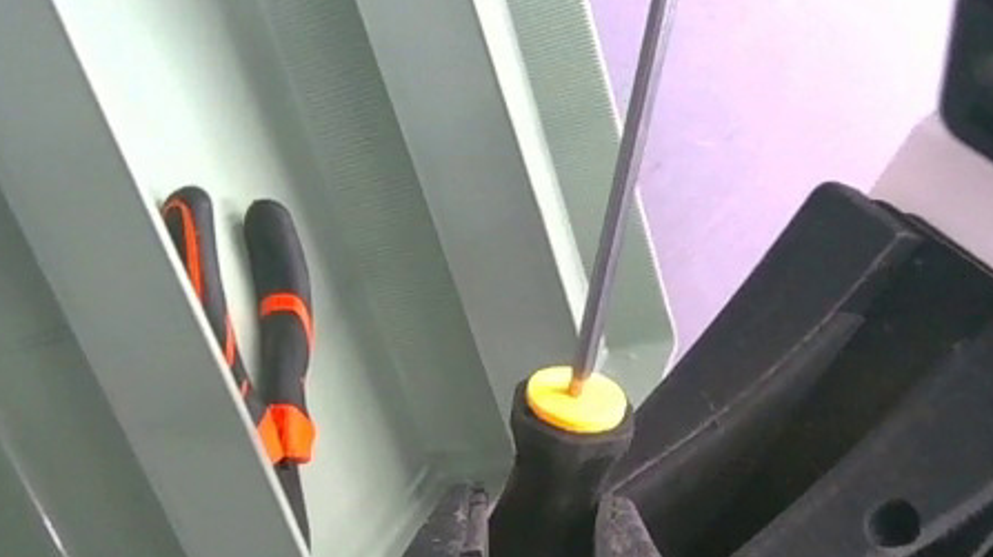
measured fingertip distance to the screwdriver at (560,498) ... 1.5 cm.
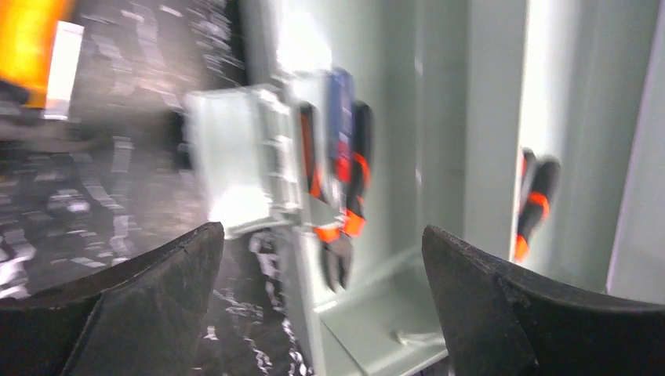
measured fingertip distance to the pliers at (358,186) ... 19.8 cm.
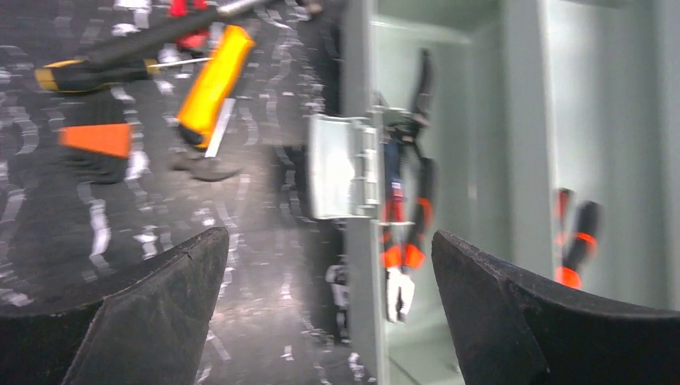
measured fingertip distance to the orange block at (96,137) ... 26.9 cm.
